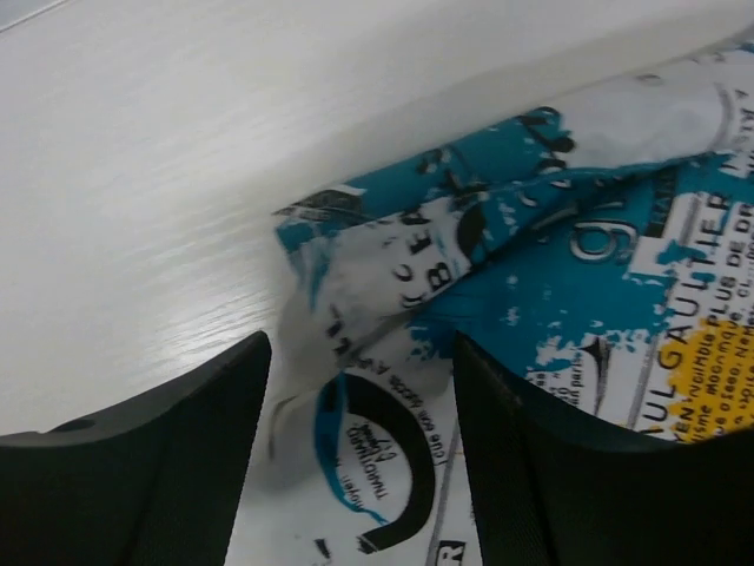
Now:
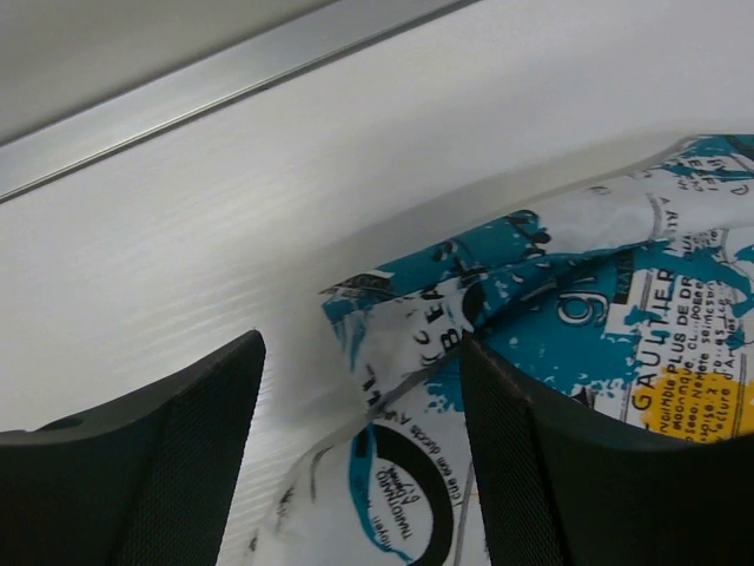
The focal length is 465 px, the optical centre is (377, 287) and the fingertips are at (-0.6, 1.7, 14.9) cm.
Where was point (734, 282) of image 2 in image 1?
out of view
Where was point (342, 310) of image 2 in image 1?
[300, 236]
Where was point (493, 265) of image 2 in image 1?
[495, 182]
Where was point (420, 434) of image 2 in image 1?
[399, 386]
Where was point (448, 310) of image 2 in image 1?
[437, 239]
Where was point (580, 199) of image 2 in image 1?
[620, 92]
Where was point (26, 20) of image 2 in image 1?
out of view
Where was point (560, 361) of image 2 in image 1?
[569, 305]
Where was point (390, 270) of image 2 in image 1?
[362, 186]
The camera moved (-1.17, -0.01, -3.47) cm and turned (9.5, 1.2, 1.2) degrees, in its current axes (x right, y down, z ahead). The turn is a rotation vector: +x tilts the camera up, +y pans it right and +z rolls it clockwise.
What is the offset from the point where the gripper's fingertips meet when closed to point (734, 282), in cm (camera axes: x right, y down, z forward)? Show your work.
In image 1: out of view, so can't triangulate
Estimated depth ≈ 17.6 cm
Right of the camera ≈ 13.7 cm
Down from the camera ≈ -0.2 cm
Offset = (right, down, depth) - fingertips = (13.7, -0.2, 17.6) - (-0.6, 1.7, 14.9) = (14.3, -1.9, 2.7) cm
Between the fingers? no
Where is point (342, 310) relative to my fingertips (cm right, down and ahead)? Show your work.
In image 1: (300, 236)
Lens distortion: small
With the camera's turn undone = (300, 236) rotated by (-9.5, -1.2, -1.2) degrees = (290, 315)
Disparity in x = 290 - 342 = -52 px
Pixels from centre = 290 - 377 = -87 px
Depth = (focal length · move right - pixels from centre · move ahead) / disparity = (465 · (-1.17) - (-87) · (-3.47)) / (-52) = (-544.05 - 301.89) / (-52) = -845.94 / (-52) = 16.3 cm
Right of the camera = (x - centre x) · depth / focal length = (342 - 377) · 16.3 / 465 = -1.2 cm
Down from the camera = (y - centre y) · depth / focal length = (310 - 287) · 16.3 / 465 = 0.8 cm
Offset = (right, down, depth) - fingertips = (-1.2, 0.8, 16.3) - (-0.6, 1.7, 14.9) = (-0.6, -0.9, 1.4) cm
Between the fingers? no
